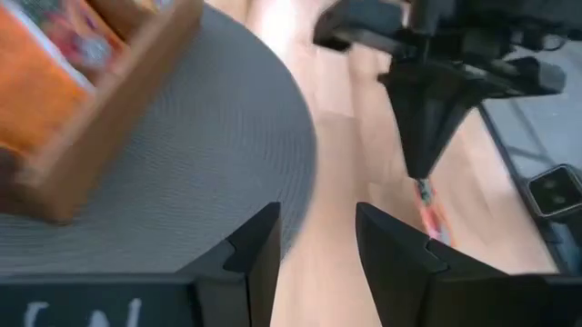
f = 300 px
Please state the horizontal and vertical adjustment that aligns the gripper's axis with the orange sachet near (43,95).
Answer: Left by 15.5 cm and up by 3.6 cm
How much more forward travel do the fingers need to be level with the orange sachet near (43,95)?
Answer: 7.5 cm
